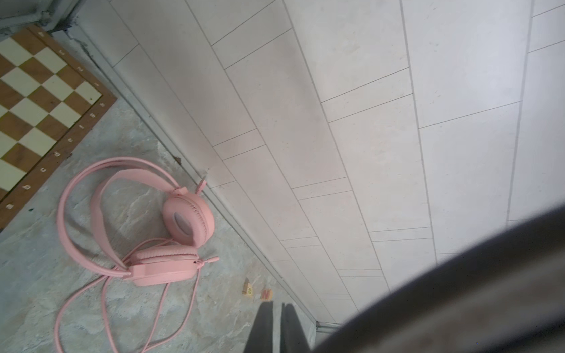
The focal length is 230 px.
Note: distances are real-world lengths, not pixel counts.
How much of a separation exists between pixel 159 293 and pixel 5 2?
459mm

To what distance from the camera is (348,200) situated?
51.3 cm

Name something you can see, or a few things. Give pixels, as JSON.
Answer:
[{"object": "blurred dark band", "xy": [484, 283]}]

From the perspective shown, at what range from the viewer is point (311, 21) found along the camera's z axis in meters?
0.32

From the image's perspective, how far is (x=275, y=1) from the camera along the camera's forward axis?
0.32 metres

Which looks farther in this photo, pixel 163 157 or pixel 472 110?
pixel 163 157

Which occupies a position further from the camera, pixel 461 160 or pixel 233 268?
pixel 233 268

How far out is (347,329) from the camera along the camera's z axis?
0.148 ft

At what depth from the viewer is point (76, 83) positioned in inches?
12.78

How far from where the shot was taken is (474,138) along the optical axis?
36.9 centimetres

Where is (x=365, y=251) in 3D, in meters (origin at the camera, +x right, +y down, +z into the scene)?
(0.223, 0.191, 0.612)

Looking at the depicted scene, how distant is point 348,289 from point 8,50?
2.949 feet

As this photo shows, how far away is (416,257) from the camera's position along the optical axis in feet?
1.90

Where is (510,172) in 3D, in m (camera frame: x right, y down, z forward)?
(0.375, -0.006, 0.389)

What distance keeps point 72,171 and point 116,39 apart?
23.0 centimetres

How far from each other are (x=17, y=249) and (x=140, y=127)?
0.25 m

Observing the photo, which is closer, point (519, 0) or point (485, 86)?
point (519, 0)

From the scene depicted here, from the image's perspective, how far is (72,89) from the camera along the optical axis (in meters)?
0.32
